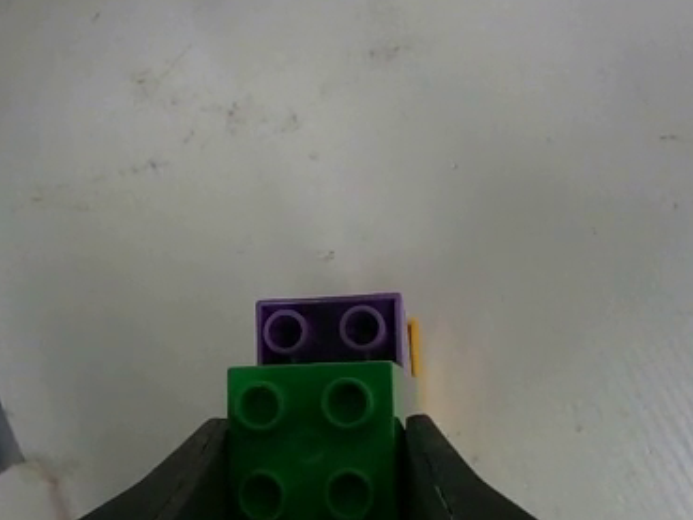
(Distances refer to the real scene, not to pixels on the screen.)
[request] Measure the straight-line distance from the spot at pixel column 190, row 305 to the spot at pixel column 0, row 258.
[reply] 7.1 centimetres
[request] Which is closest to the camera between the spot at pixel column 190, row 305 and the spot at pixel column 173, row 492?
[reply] The spot at pixel column 173, row 492
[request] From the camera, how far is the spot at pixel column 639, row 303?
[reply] 19.7 centimetres
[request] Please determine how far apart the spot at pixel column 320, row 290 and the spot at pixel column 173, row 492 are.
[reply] 12.2 centimetres
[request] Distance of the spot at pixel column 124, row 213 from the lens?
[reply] 23.8 centimetres
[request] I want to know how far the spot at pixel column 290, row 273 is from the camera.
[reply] 22.1 centimetres
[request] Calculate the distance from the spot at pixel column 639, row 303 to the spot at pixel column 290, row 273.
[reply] 9.8 centimetres
